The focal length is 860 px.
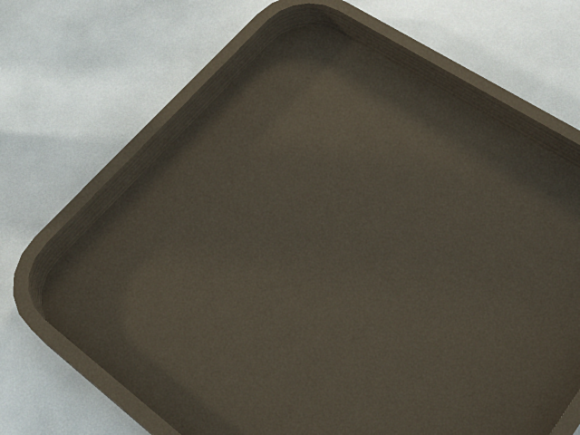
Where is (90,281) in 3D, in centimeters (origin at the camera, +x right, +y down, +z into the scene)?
(-9.6, 3.1, 41.2)

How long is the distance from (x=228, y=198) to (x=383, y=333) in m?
0.103

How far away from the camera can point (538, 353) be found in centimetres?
37.8

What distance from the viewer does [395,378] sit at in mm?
378

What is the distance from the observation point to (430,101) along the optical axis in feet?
1.457

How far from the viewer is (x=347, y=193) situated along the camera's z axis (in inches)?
16.65

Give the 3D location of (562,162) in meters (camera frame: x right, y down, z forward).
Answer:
(0.133, -0.027, 0.421)

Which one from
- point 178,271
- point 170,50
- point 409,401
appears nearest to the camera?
point 409,401

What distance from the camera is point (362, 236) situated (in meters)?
0.412

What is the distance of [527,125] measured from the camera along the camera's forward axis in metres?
0.420

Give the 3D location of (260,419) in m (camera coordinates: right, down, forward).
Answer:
(-0.013, 0.088, 0.375)

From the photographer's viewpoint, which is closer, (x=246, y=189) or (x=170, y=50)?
(x=246, y=189)

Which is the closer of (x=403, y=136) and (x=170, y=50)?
(x=403, y=136)

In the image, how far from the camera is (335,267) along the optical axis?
0.405 metres

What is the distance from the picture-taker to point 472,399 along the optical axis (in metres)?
0.371

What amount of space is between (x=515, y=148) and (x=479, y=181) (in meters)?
0.027

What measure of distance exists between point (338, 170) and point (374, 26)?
3.17 inches

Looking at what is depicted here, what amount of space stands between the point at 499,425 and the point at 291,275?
0.115 meters

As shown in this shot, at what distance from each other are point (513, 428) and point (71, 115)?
0.903 ft

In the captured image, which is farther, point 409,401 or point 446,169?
point 446,169

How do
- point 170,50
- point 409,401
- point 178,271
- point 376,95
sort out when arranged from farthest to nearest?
point 170,50 → point 376,95 → point 178,271 → point 409,401

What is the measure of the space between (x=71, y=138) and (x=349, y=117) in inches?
5.81

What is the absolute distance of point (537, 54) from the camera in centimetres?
45.6
